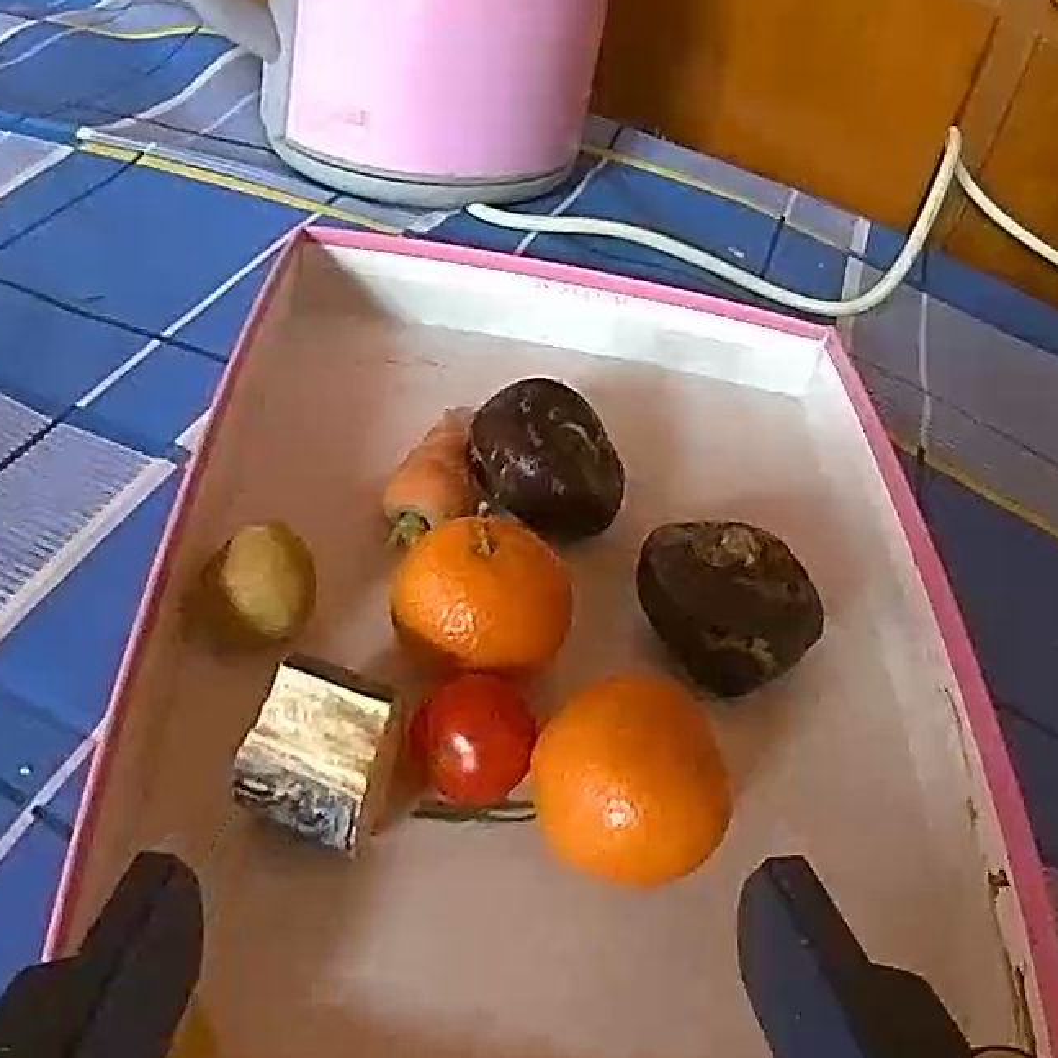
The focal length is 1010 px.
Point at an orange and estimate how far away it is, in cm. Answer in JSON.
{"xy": [623, 772], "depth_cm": 17.5}
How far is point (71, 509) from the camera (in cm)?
24.2
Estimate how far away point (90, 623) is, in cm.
21.8
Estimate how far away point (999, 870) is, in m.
0.188
